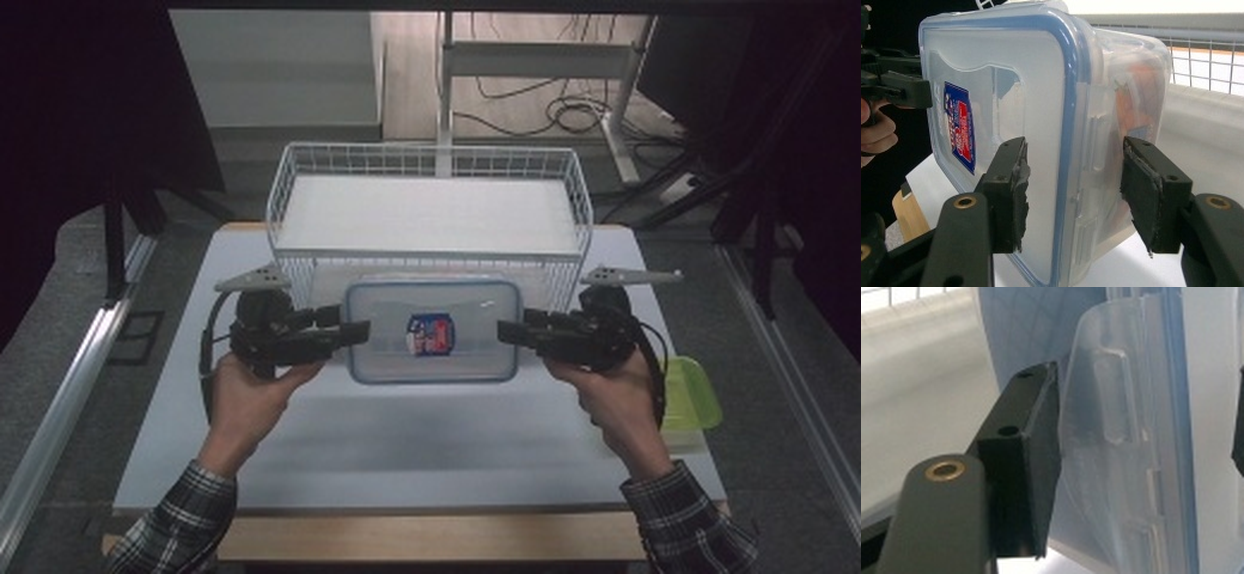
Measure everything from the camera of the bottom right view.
(1) So how far away from us is the point at (924,490) in this picture? (in centimetres) Number only.
Solution: 7.4
(2) Depth of the point at (1161,310) from the viewer? (in centimetres) Number only.
Solution: 9.1
(3) How far away from the viewer does the point at (1103,362) sit? (in centimetres) Number only.
Solution: 10.6
(4) does the point at (1076,490) sit closer to the lens than the point at (949,364) does
Solution: Yes
(5) How far is the point at (949,364) from the point at (961,404)? (in centimetres) Number only.
Solution: 4.1
